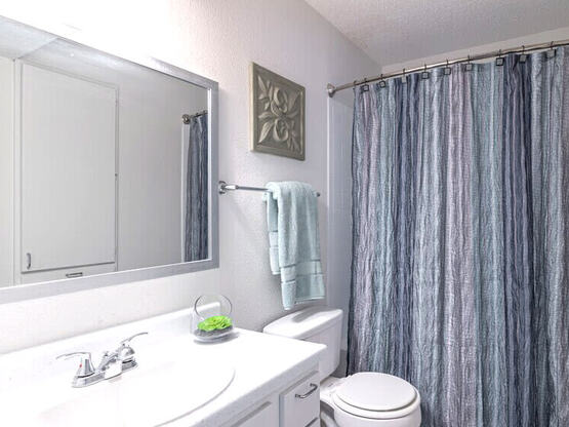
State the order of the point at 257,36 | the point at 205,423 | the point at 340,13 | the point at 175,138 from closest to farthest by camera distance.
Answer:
1. the point at 205,423
2. the point at 175,138
3. the point at 257,36
4. the point at 340,13

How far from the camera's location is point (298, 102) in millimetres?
1970

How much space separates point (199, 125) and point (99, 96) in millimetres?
373

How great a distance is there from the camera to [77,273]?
1065 mm

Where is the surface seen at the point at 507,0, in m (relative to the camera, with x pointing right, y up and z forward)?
(1.20, 1.14, 1.97)

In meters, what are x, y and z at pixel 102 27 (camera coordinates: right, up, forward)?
(-0.54, 0.56, 1.13)

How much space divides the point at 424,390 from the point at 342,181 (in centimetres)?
130

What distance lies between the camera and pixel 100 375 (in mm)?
967

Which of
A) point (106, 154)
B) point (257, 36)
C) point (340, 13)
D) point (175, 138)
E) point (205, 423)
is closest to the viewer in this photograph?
point (205, 423)

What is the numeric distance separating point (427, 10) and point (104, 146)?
1885 millimetres

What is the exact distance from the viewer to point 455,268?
1.82 meters

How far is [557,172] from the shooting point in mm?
1638

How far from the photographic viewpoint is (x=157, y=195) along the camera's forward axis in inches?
51.1

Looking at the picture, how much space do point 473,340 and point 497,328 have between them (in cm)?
12

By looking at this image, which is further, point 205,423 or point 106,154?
point 106,154

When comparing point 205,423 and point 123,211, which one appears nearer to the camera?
point 205,423

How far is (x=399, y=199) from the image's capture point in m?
2.01

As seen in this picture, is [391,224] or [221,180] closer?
[221,180]

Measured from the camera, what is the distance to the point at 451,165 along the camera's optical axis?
1.85 meters

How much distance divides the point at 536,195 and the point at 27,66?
2.00 metres

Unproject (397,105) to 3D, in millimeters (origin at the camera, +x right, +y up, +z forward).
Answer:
(619, 594, 2033)

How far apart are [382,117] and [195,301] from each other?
1409 millimetres

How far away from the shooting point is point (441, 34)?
2358 mm
